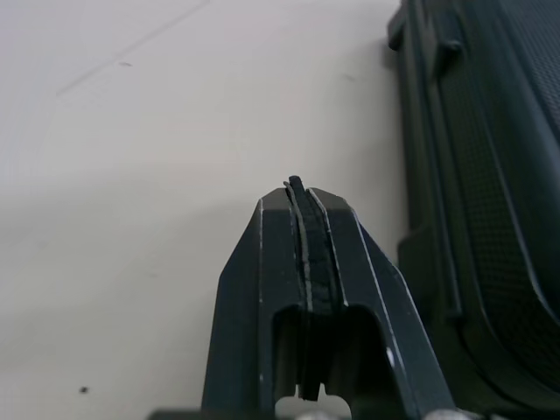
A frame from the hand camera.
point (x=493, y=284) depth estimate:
8.5 centimeters.
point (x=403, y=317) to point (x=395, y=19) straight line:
22.3 centimeters.
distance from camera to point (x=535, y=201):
8.4 centimeters.
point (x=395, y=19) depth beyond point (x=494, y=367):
13.6 centimeters.
